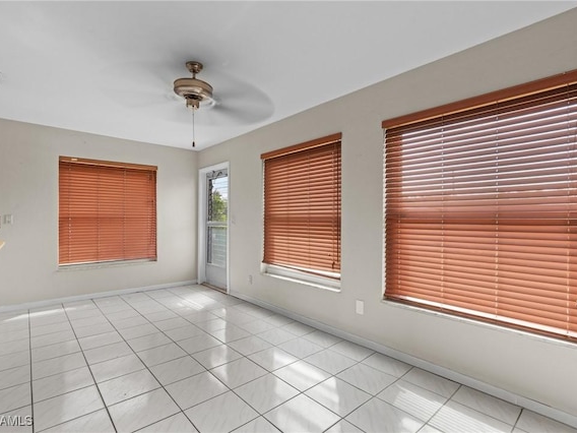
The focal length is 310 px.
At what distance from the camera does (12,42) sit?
221 centimetres

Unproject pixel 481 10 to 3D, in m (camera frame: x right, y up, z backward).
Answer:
(1.19, 1.27, -1.89)

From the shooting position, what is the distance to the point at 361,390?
7.36 ft

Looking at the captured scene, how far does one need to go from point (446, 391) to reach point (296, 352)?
126 cm

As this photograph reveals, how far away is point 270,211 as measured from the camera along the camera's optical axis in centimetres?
421

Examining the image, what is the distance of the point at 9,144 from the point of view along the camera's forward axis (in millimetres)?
3949

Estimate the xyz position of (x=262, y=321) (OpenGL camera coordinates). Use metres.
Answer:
(-0.31, -1.27, -3.70)

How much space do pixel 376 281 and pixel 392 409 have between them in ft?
3.59

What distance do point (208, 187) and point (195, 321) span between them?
2.79m

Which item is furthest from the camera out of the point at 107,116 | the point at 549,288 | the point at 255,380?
the point at 107,116

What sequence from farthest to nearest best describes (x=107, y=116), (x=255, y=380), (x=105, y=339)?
(x=107, y=116) → (x=105, y=339) → (x=255, y=380)

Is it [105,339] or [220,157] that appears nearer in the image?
[105,339]

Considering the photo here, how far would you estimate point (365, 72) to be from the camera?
270 cm

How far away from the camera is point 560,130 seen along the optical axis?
1.95 m

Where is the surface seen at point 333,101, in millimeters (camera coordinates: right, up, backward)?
(488, 1244, -3308)

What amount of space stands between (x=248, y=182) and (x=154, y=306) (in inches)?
86.4

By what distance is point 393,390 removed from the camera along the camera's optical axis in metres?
2.24

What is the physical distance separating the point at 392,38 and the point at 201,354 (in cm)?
303

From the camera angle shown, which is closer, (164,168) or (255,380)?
(255,380)

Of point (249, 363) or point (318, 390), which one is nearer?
point (318, 390)

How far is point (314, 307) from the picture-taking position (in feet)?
11.5

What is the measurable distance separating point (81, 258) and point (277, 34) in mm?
4381

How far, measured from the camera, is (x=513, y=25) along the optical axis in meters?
2.03
